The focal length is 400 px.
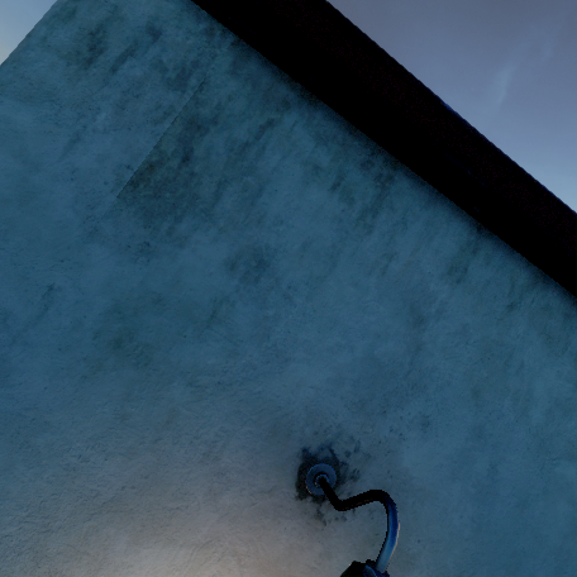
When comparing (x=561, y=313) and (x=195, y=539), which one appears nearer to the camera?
(x=195, y=539)

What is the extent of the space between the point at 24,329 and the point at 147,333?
0.36 meters

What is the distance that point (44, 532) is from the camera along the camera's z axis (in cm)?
131

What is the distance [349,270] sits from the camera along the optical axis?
60.3 inches

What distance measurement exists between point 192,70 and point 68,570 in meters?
1.68

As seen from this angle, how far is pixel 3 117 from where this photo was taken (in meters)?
1.30

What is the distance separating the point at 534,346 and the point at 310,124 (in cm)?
132

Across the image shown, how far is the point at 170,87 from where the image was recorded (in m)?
1.40

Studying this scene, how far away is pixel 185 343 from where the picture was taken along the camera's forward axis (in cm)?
140

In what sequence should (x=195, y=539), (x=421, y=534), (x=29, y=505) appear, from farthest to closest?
(x=421, y=534) > (x=195, y=539) > (x=29, y=505)

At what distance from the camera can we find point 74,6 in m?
1.34

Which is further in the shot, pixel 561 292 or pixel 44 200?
pixel 561 292

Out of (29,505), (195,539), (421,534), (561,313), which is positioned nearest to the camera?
(29,505)

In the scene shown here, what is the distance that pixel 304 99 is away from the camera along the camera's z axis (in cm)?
150

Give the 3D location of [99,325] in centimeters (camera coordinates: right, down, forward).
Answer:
(-61, 12, 135)

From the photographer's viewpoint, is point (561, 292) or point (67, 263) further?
point (561, 292)

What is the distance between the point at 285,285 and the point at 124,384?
625 mm

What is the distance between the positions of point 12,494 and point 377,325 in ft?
4.26

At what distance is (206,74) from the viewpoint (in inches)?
56.3

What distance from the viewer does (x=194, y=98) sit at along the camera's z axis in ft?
4.66

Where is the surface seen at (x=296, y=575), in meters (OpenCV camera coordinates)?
(0.03, 1.02, 1.47)

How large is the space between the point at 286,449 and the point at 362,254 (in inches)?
30.2

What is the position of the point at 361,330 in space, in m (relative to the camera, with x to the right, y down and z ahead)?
(0.28, 0.16, 1.54)
